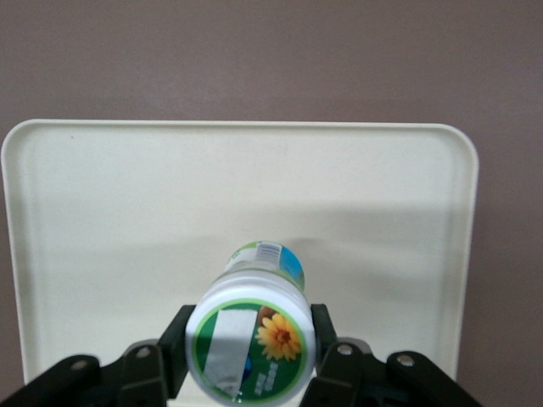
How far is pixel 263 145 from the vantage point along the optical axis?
267 mm

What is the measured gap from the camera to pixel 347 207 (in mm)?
271

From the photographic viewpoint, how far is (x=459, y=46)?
0.250 meters

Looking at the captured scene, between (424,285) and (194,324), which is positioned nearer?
(194,324)

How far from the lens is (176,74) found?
0.866ft

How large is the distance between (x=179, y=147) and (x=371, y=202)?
0.165 meters

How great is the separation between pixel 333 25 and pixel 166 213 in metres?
0.203

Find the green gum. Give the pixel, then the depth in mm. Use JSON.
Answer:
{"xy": [251, 342], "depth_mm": 128}

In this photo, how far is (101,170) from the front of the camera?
0.907 feet

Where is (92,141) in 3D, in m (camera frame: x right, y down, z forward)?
(-0.154, -0.053, 0.273)

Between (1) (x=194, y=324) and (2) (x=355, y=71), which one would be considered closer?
(1) (x=194, y=324)

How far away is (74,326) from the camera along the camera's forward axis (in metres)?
0.297

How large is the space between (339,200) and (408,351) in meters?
0.176

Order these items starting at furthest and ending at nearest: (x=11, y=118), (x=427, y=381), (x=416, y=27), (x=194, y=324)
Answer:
1. (x=11, y=118)
2. (x=416, y=27)
3. (x=194, y=324)
4. (x=427, y=381)

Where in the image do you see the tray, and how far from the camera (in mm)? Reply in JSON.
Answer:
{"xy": [102, 212], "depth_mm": 281}

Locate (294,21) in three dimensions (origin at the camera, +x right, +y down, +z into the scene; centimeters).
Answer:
(1.5, -14.3, 25.4)

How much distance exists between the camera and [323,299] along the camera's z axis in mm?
283

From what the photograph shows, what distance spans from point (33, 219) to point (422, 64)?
1.150ft

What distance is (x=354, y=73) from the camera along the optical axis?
0.843ft
